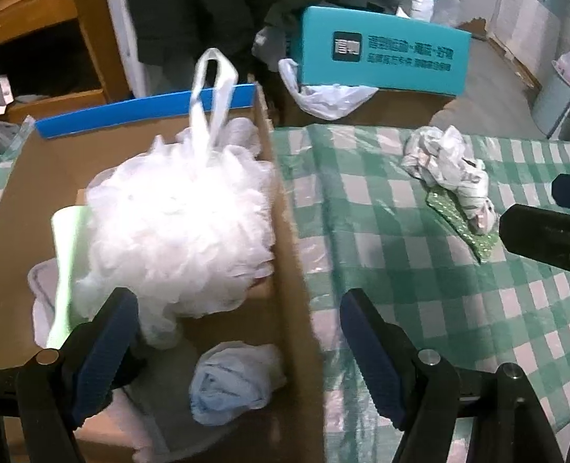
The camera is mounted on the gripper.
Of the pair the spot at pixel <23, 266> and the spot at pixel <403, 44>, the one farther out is the spot at pixel <403, 44>.
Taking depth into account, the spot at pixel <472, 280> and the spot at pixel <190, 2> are 575 millimetres apart.
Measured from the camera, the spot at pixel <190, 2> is 420 millimetres away.
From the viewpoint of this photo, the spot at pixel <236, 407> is 163 millimetres away.
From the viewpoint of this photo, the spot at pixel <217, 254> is 179 millimetres away.
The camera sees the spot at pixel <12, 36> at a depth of 416 millimetres.
